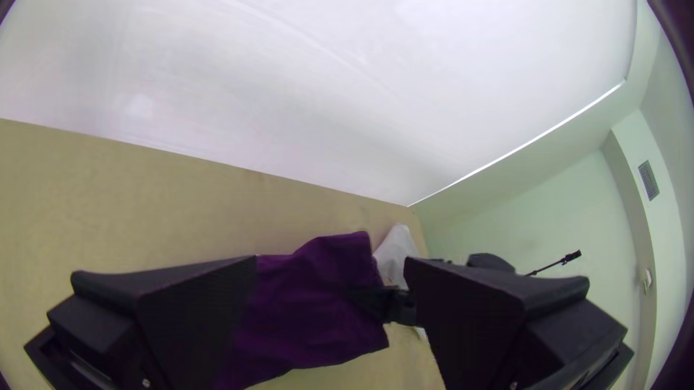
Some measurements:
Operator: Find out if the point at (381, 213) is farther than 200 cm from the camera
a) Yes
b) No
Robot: b
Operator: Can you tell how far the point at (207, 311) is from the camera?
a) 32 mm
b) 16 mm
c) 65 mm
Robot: c
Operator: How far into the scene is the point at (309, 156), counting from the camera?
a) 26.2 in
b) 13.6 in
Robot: a
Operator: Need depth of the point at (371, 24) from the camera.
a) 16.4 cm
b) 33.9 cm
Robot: b
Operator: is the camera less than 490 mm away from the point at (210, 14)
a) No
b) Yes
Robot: b
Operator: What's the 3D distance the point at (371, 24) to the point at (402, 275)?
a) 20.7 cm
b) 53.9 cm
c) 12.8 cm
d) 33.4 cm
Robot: b
